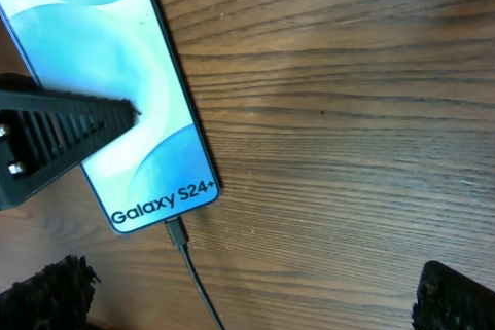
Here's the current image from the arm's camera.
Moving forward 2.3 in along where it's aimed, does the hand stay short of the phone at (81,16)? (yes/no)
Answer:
Yes
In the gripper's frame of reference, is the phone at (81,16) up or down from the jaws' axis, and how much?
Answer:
Shift 2.5 in up.
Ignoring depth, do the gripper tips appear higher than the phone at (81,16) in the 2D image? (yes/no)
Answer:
No.
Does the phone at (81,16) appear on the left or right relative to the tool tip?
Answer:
Going by the photo, left.
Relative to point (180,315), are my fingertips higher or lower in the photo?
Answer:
The fingertips are higher in the photo.
